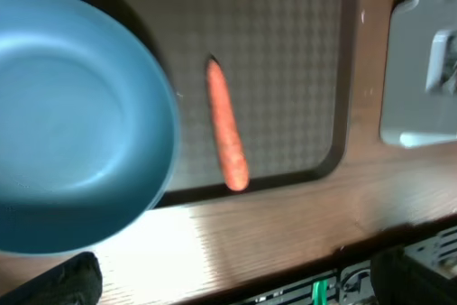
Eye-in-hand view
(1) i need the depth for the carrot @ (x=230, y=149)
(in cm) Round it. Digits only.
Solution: 29
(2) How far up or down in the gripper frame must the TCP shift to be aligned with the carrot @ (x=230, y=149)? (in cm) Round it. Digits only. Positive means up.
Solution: -4
